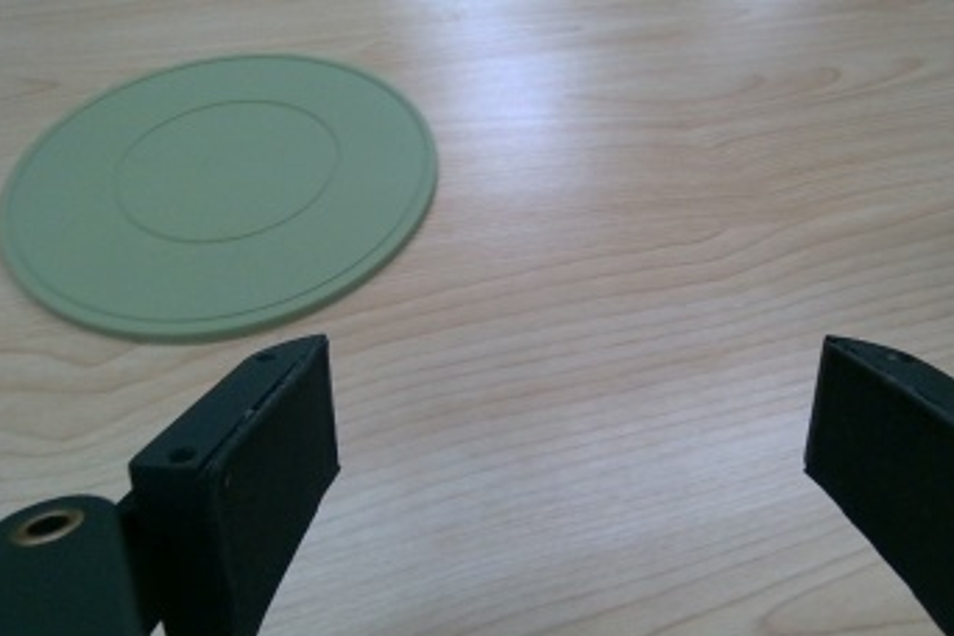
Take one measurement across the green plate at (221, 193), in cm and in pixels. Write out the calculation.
Actual span ≈ 15.6 cm
Edges: (1, 252), (434, 143)
Span in the image = √((434 - 1)² + (252 - 143)²) = 447 px
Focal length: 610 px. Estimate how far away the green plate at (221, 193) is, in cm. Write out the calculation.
Distance from the camera = focal length · actual span / span in the image = 610 · 15.6 / 447 = 21.3 cm
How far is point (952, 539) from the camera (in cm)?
7.1
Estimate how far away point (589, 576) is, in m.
0.157
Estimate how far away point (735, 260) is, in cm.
22.3
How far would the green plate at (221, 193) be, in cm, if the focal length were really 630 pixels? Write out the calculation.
Distance from the camera = focal length · actual span / span in the image = 630 · 15.6 / 447 = 22.0 cm
